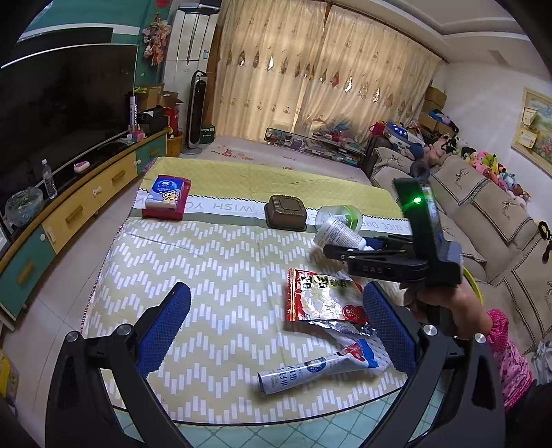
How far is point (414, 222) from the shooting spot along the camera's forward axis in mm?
170

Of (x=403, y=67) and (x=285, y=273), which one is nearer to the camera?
(x=285, y=273)

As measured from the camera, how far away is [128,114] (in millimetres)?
1340

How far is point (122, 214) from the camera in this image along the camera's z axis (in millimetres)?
1230

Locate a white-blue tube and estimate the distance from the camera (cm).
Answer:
(311, 372), 15.4 cm

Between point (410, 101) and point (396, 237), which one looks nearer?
point (396, 237)

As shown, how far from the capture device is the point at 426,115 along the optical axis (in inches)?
73.88

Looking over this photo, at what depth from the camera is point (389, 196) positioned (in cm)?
53.2

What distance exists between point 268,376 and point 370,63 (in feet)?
10.154

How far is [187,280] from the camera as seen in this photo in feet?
0.778

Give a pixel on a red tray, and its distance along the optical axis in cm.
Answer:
(164,215), 29.9 cm

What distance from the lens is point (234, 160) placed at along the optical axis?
1.815 meters

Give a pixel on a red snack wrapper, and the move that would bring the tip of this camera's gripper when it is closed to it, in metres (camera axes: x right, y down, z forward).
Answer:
(322, 300), offset (0.053, 0.048, 0.095)

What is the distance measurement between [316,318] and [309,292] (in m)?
0.033

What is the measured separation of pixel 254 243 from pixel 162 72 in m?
2.537

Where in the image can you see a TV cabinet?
(69,207)

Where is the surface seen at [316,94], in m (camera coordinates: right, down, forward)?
(0.546, -1.744, 2.350)

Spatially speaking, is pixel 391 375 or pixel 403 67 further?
pixel 403 67

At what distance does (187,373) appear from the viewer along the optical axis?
156mm

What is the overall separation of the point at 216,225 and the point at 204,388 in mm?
232

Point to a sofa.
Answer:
(483,213)

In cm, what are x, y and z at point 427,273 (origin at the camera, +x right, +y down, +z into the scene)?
(14.6, 4.4, 16.1)
